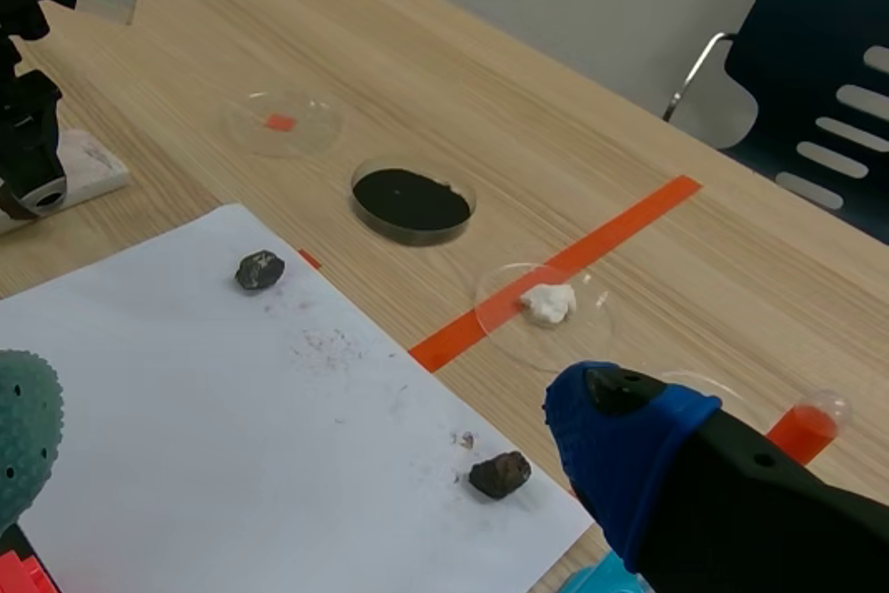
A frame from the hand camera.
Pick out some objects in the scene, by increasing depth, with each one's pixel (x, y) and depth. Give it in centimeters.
dark rock: [498, 477]; 30.5 cm
dark rock: [263, 269]; 37.1 cm
petri dish: [735, 403]; 37.4 cm
white powder chunk: [543, 303]; 39.0 cm
petri dish: [590, 333]; 39.4 cm
petri dish: [408, 200]; 44.5 cm
black powder: [402, 199]; 44.5 cm
petri dish: [290, 124]; 49.3 cm

